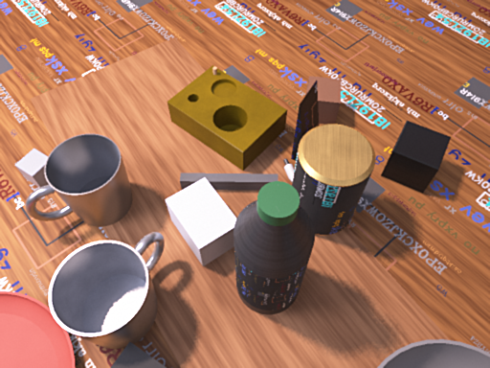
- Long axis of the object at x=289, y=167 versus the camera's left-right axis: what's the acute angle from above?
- Approx. 73°
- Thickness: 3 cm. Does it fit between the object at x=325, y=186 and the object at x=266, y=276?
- Yep
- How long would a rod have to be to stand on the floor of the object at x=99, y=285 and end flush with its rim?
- Approx. 7 cm
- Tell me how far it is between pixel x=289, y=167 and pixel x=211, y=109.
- Approx. 12 cm
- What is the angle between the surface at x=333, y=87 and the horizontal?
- Approx. 0°
